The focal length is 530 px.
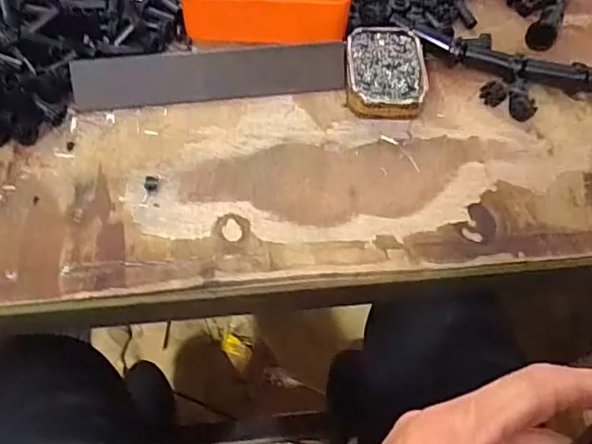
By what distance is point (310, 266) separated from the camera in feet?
1.165

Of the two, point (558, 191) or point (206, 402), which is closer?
point (558, 191)

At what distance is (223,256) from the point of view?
356 millimetres

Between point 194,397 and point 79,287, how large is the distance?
74.8 centimetres

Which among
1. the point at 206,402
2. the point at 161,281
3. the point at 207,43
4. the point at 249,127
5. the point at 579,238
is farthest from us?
the point at 206,402

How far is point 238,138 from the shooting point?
0.412m

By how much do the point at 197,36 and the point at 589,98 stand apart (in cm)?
33.2

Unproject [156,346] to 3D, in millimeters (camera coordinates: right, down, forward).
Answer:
(-272, 244, 1028)

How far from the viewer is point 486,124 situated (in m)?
0.433

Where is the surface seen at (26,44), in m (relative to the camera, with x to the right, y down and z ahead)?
(-0.216, -0.142, 0.414)

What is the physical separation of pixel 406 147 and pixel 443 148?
2.8 cm

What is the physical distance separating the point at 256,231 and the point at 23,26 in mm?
259

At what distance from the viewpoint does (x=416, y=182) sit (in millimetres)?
400

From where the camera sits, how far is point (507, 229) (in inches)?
14.96

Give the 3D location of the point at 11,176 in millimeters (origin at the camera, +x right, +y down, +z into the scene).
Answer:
(-208, -34, 377)

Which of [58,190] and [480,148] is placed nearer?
[58,190]

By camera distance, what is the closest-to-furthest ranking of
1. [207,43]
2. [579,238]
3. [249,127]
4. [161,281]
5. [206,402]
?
[161,281] → [579,238] → [249,127] → [207,43] → [206,402]

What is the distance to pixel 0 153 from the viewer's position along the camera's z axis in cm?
38.8

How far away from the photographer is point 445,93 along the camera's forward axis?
450 millimetres

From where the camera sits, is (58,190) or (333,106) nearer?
(58,190)

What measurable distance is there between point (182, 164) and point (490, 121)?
0.801 ft

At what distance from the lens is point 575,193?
15.74 inches

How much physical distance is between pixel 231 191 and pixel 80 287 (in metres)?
0.123
